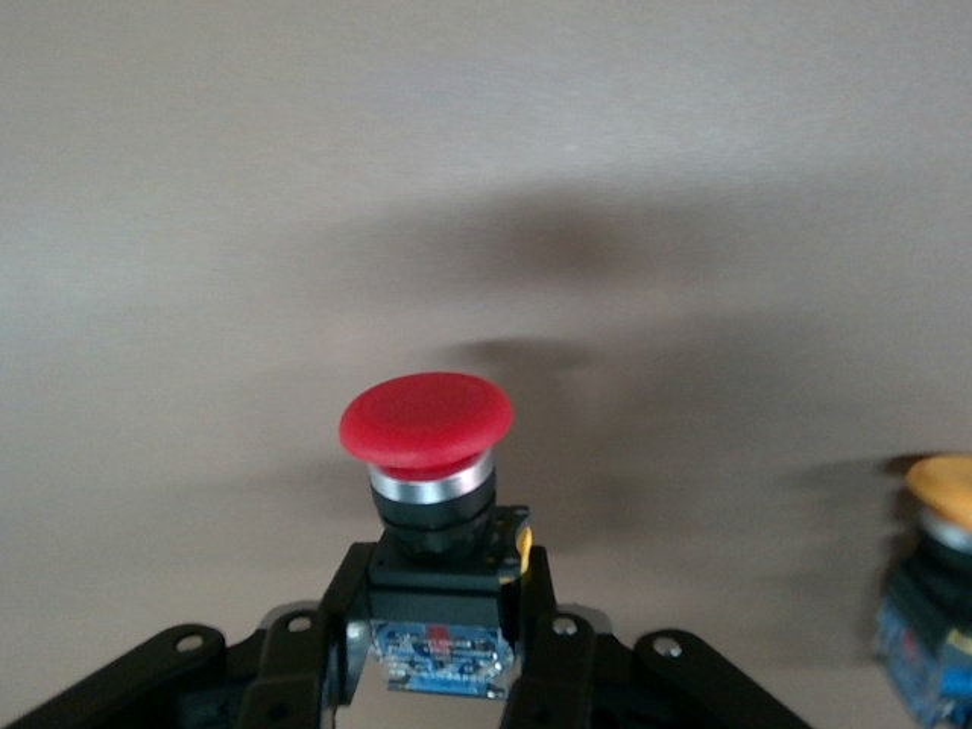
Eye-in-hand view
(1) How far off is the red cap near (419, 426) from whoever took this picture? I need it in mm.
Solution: 126 millimetres
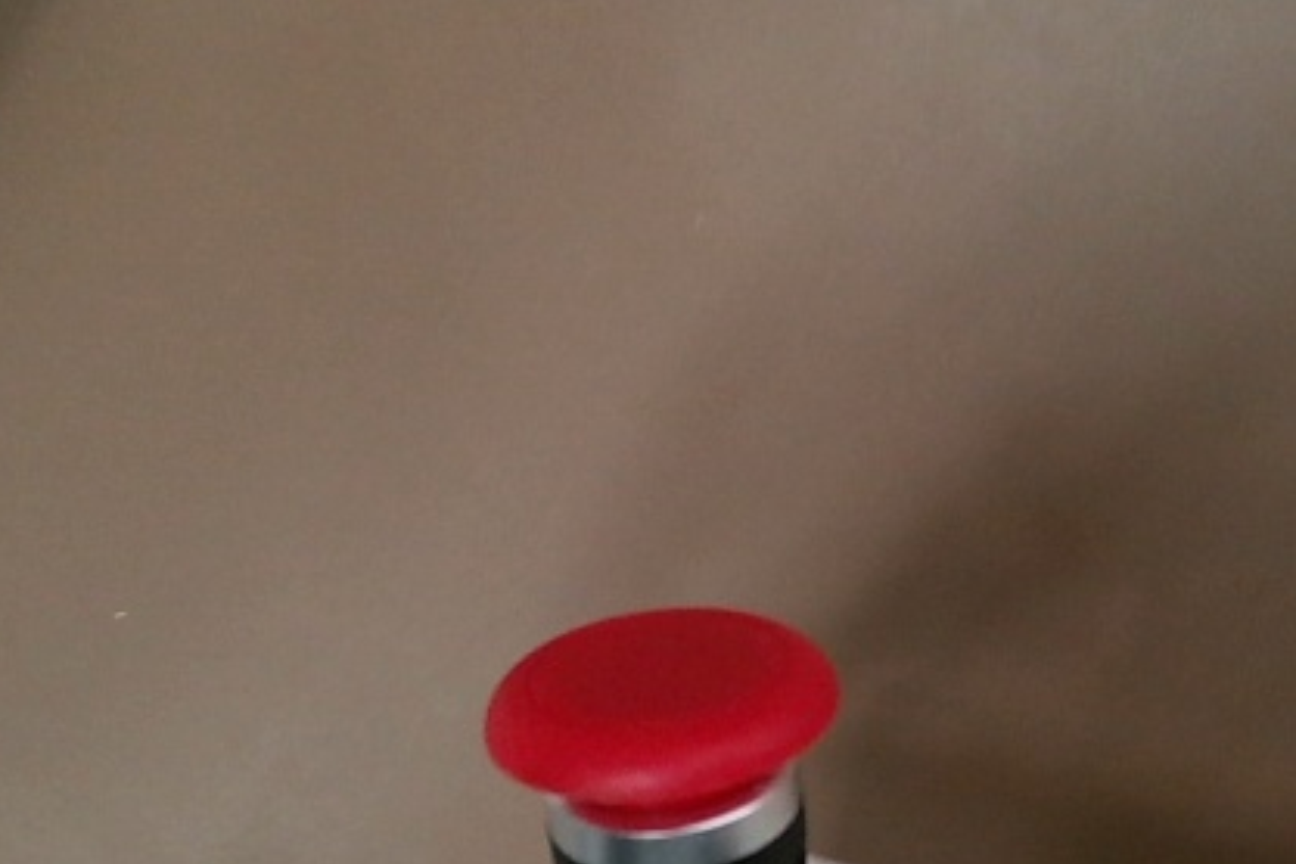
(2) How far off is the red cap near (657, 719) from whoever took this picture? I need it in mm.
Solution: 127 millimetres
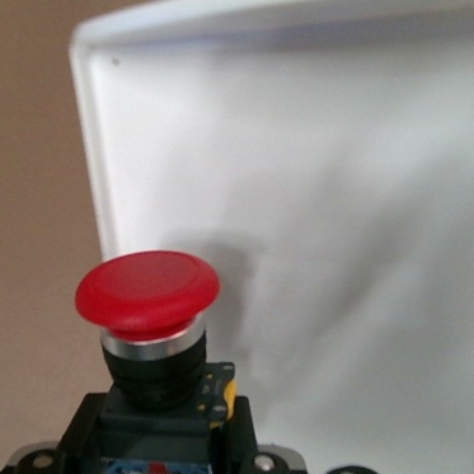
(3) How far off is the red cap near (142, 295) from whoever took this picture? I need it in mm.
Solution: 125 millimetres
